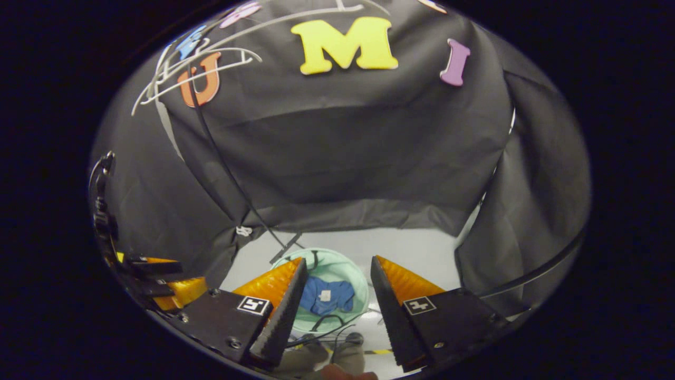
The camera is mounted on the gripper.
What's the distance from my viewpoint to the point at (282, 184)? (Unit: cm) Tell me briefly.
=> From the lens, the point at (282, 184) is about 83.2 cm away.
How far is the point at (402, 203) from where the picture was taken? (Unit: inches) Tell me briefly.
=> The distance from the camera to the point at (402, 203) is 36.9 in.
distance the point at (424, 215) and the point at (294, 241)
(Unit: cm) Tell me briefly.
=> The point at (424, 215) and the point at (294, 241) sit about 82.3 cm from each other.
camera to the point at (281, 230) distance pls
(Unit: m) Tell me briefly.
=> From the viewpoint of this photo, the point at (281, 230) is 1.094 m away.
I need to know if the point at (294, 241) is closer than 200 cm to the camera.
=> yes
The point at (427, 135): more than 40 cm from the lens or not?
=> yes
